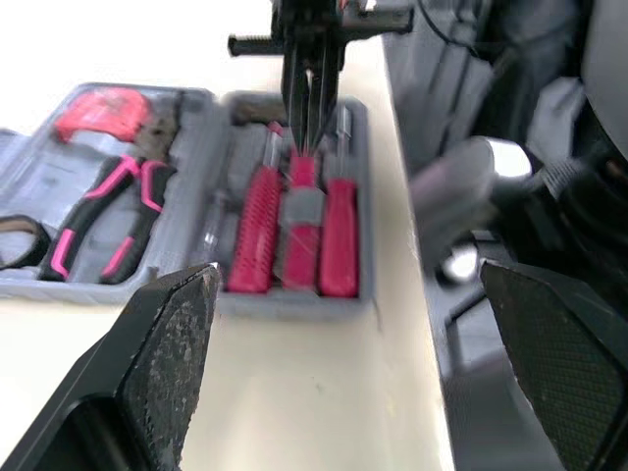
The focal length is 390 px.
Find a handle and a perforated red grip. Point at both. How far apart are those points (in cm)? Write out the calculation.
Handle: at (339, 249), depth: about 22.7 cm
Perforated red grip: at (249, 277), depth: about 21.0 cm
Difference in the image plane: about 5.1 cm
Depth difference = 22.7 - 21.0 = 1.7 cm
Distance = sqrt(difference in the image plane^2 + depth difference^2) = sqrt(5.1^2 + 1.7^2) = 5.4 cm
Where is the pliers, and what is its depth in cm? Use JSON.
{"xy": [149, 167], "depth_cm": 26.2}
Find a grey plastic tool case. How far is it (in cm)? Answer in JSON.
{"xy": [51, 174], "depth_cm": 26.1}
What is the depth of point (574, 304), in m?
0.069
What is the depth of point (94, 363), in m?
0.058
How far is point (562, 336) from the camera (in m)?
0.070
